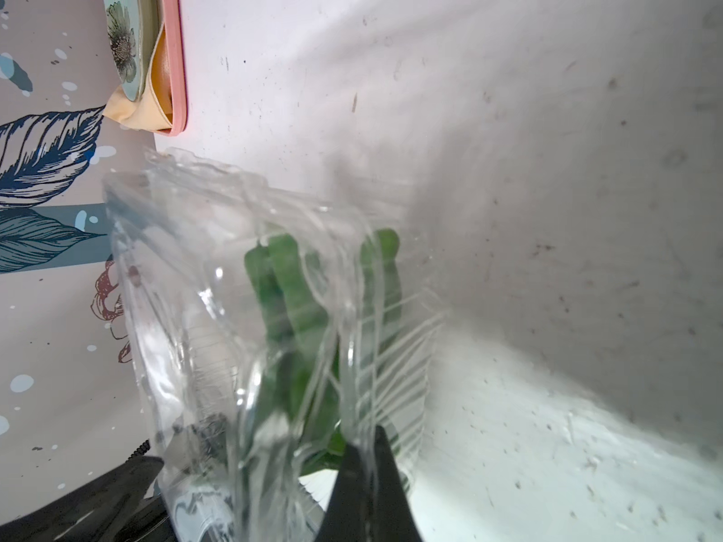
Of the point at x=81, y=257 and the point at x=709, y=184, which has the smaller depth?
The point at x=709, y=184
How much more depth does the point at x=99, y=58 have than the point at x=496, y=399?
13.2 in
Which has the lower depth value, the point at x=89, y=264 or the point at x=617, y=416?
The point at x=617, y=416
